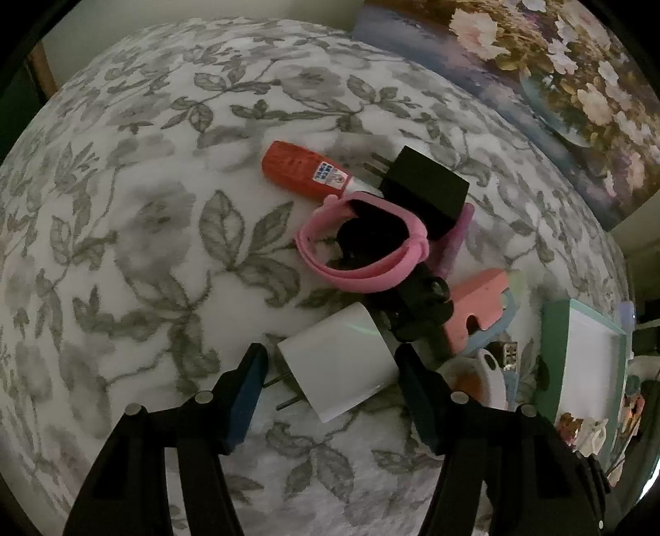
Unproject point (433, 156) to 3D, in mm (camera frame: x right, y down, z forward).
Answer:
(82, -99, 169)

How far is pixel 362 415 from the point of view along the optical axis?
0.122 meters

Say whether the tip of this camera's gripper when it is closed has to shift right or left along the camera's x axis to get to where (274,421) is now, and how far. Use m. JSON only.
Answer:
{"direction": "left", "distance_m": 0.027}

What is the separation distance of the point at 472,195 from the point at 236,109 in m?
0.202

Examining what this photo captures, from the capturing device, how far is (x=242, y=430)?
7.2cm

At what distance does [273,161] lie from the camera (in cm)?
13.0

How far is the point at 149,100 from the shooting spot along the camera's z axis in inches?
5.72

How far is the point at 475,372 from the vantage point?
0.311 ft

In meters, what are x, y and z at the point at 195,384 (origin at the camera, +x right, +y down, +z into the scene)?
(-0.068, 0.052, 0.110)

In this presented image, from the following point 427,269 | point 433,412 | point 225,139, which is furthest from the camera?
point 225,139

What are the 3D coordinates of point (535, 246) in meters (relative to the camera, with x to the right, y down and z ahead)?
(0.196, -0.035, 0.179)

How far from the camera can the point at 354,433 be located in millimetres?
119

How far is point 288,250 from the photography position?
136 millimetres

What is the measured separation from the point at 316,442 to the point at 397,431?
1.81 inches

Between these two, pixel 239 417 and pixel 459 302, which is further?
pixel 459 302

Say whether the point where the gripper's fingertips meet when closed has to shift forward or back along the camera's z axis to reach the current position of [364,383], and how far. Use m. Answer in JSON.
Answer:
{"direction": "back", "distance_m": 0.027}

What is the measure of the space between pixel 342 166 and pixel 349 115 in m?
0.066

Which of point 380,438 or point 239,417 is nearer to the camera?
point 239,417

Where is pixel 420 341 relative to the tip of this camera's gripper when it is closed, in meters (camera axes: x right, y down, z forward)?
(0.053, -0.001, 0.007)

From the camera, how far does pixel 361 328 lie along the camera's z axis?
10.8 centimetres

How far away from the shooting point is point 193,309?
119 mm

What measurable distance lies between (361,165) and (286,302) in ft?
0.326

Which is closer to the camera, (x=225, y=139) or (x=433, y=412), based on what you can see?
(x=433, y=412)

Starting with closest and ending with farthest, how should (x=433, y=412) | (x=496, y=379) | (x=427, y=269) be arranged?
(x=433, y=412) < (x=496, y=379) < (x=427, y=269)

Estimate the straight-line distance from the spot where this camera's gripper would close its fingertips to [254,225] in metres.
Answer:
0.079

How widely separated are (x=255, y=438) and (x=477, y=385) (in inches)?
4.37

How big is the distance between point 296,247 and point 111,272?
117mm
